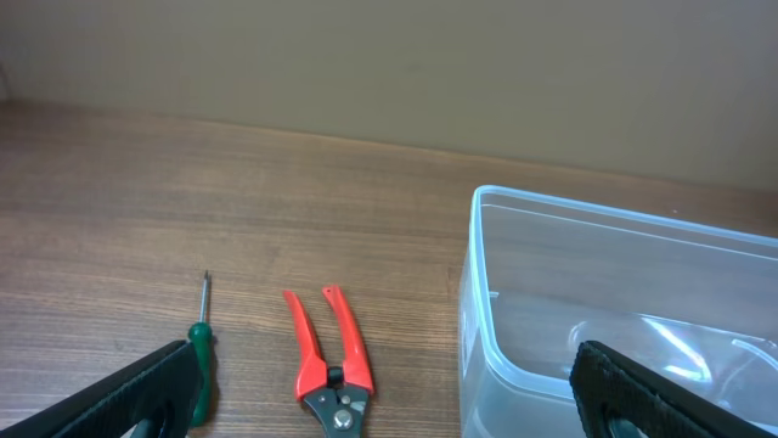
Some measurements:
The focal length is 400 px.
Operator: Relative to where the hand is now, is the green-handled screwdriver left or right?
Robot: left
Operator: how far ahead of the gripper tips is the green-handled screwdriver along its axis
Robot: roughly 14.0cm
